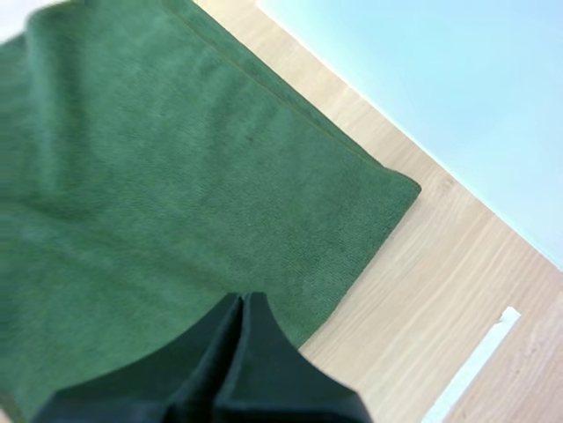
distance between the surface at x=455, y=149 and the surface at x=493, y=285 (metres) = 0.126
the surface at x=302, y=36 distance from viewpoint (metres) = 0.345
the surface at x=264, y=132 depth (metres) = 0.313
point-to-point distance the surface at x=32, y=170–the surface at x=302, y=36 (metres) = 0.281
